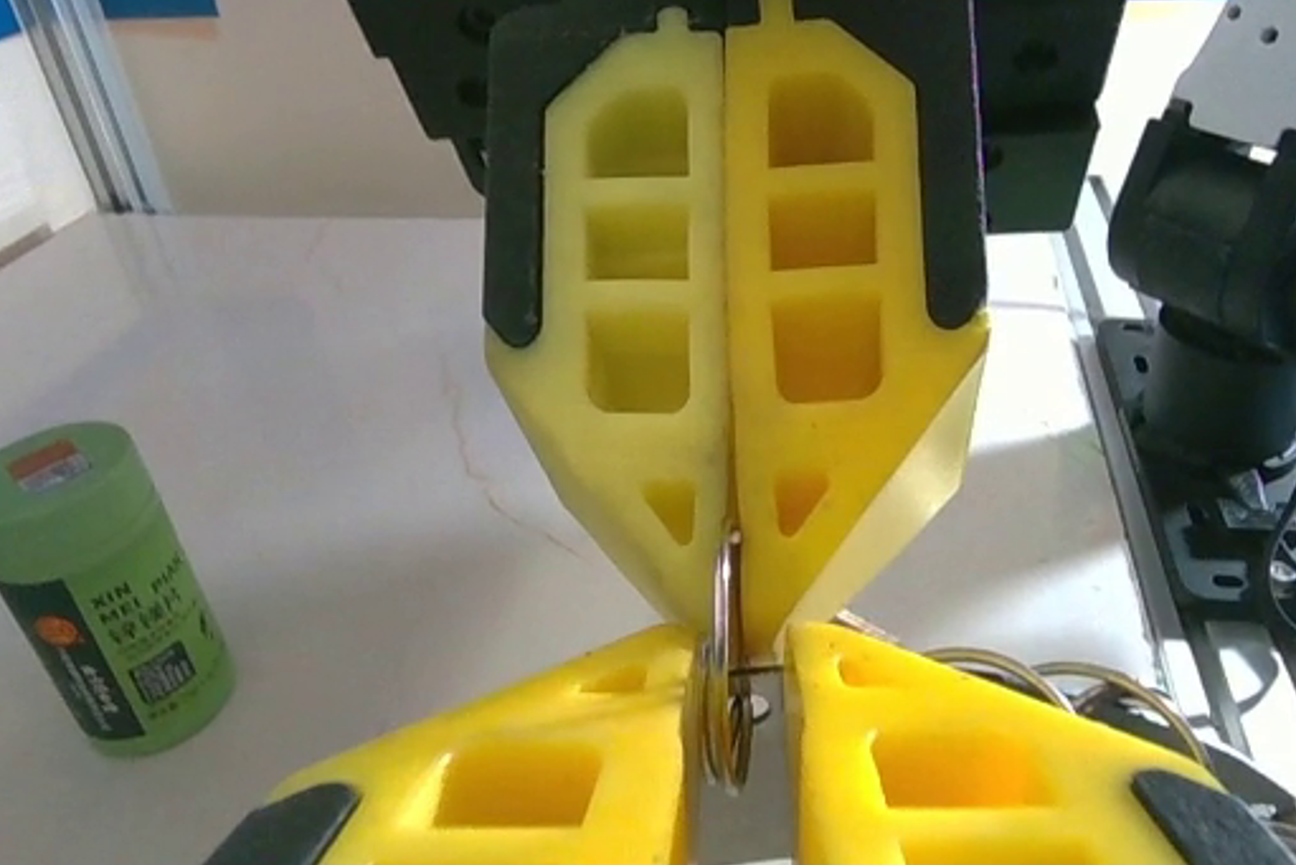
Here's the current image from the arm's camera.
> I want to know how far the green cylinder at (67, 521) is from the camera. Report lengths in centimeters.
roughly 29.3 centimeters
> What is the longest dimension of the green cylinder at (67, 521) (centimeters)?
roughly 11.4 centimeters
